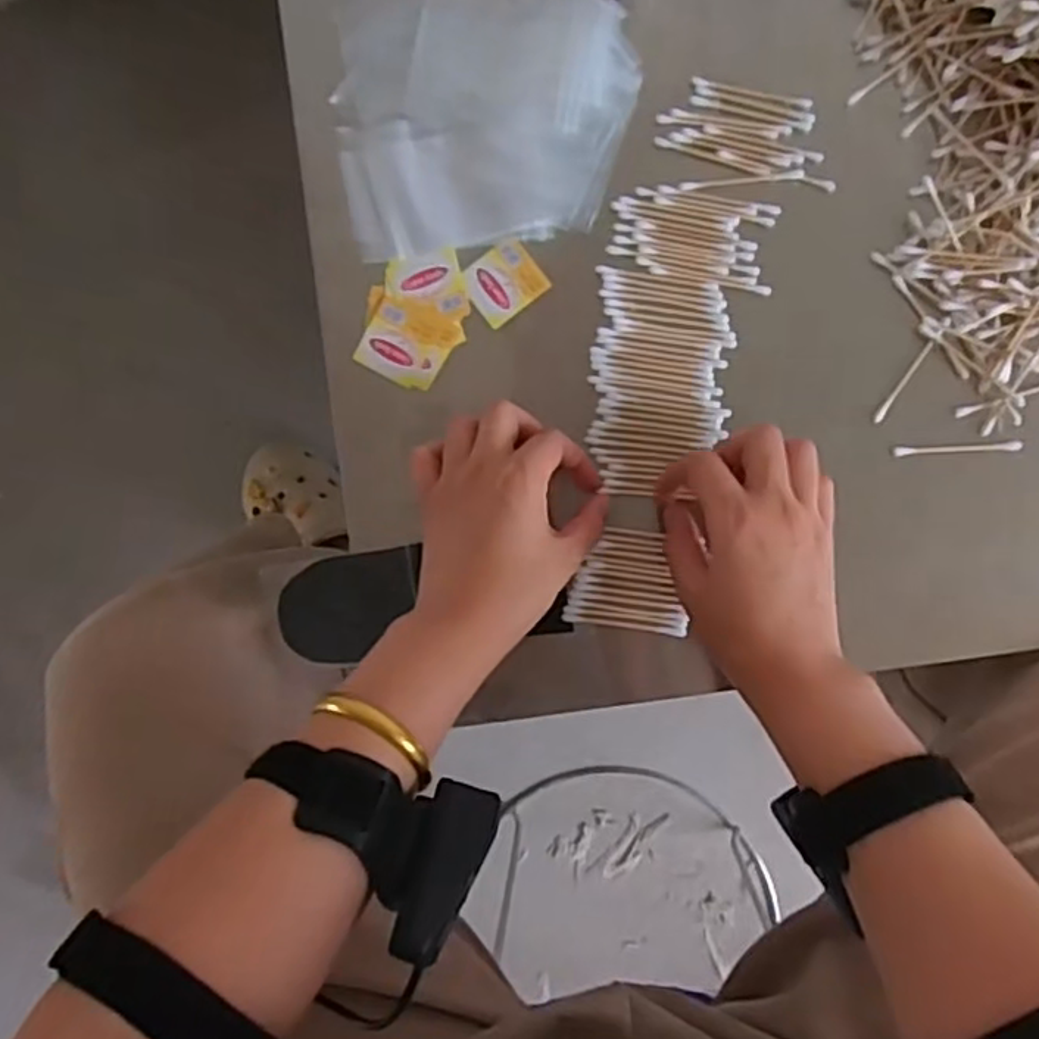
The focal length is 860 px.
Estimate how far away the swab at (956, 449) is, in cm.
49.4
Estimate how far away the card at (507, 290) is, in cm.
50.8
